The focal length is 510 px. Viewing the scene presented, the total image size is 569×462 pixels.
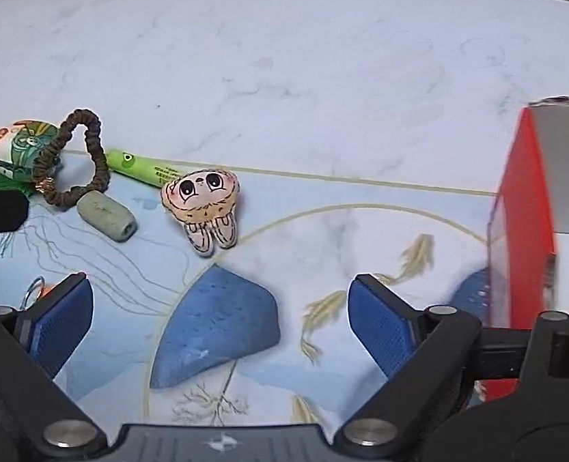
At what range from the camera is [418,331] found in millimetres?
103

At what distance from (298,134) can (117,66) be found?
0.217 m

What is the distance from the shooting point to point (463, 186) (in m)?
0.352

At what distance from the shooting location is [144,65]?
1.561ft

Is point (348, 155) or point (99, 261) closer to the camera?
point (99, 261)

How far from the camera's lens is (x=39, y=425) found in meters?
0.058

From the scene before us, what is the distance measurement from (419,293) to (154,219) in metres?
0.192

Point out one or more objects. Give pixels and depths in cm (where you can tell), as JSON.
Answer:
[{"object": "bead bracelet", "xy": [76, 167]}, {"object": "table", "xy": [295, 48], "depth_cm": 46.3}, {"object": "red-sided box", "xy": [523, 225], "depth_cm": 24.0}]

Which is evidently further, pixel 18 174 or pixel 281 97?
pixel 281 97

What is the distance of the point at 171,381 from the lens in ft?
0.957

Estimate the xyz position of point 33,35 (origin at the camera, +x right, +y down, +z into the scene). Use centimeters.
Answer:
(-31.1, -24.0, 54.7)

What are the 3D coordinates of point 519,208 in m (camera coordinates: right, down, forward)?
(0.124, -0.008, 0.249)

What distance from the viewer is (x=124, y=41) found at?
50.5 cm

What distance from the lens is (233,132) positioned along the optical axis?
40.6 cm

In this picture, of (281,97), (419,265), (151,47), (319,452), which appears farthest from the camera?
(151,47)

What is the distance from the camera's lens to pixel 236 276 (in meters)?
0.330

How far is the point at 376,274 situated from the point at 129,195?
7.62 inches

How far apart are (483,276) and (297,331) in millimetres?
123
